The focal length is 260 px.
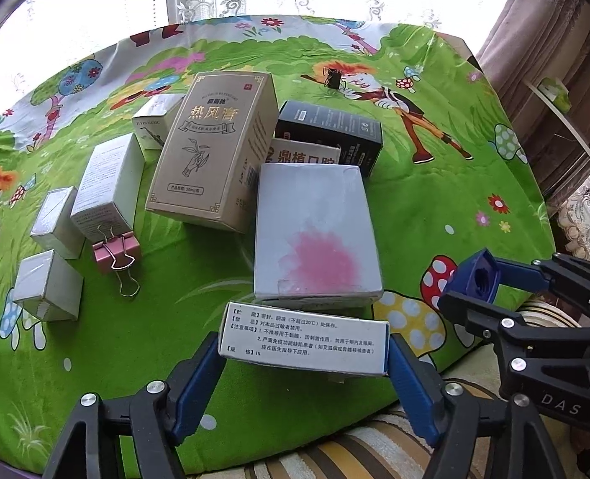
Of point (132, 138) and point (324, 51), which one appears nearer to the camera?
point (132, 138)

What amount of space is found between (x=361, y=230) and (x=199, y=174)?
0.305ft

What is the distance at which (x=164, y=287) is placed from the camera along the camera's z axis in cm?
15.0

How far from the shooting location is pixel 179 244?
0.167 m

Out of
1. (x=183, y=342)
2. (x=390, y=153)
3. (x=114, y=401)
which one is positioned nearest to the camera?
(x=114, y=401)

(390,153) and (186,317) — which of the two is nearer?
(186,317)

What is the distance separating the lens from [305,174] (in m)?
0.158

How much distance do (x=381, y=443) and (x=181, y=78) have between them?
462 mm

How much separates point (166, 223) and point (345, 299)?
0.448 feet

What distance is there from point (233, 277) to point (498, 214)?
10.67 inches

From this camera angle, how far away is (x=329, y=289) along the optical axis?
0.123 meters

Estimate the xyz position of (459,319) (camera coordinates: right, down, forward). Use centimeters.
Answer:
(9.5, 4.4, 12.1)

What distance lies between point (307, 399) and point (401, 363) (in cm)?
6.7

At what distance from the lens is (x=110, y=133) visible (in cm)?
23.3

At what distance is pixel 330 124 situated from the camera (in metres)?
0.184

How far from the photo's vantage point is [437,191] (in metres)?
0.217

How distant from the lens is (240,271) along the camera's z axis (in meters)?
0.160

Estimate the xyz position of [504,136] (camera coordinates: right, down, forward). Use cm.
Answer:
(29.1, -15.7, 25.3)

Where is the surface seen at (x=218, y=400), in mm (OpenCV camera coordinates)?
(-44, 89, 120)

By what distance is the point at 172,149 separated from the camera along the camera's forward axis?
0.424ft

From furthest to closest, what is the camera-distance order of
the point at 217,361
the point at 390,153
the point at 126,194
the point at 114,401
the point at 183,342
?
the point at 390,153, the point at 126,194, the point at 183,342, the point at 217,361, the point at 114,401

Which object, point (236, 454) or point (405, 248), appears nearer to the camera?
point (236, 454)

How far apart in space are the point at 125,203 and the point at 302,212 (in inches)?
5.12
